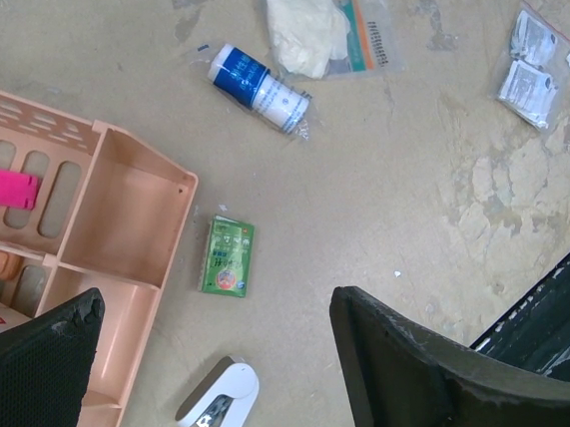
How far is the flat green sachet at 228,255 located from the tan-orange slotted organizer tray at 129,191?
[A] 4 inches
[B] 2 inches
A
From where the camera sits, does pixel 365,234 lie nearer than the flat green sachet at 228,255?
[A] No
[B] Yes
A
From the camera's viewpoint, is the tan-orange slotted organizer tray at 129,191 closer in than pixel 375,267?
[A] No
[B] Yes
B
Camera-to-pixel 468,86 range?
[A] 17 inches
[B] 25 inches
A
From where this photo was taken, how far away is pixel 73,140?
[A] 3 inches
[B] 5 inches
[C] 11 inches
C
between pixel 398,138 and pixel 34,280 which is further from camera
[A] pixel 398,138
[B] pixel 34,280
A
